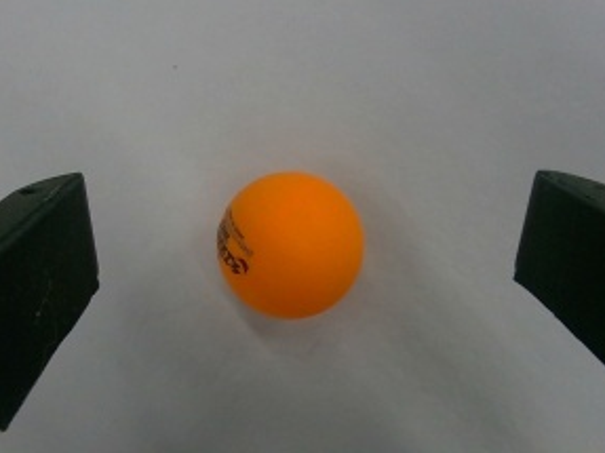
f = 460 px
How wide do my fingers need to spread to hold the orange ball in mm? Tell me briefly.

About 37mm across.

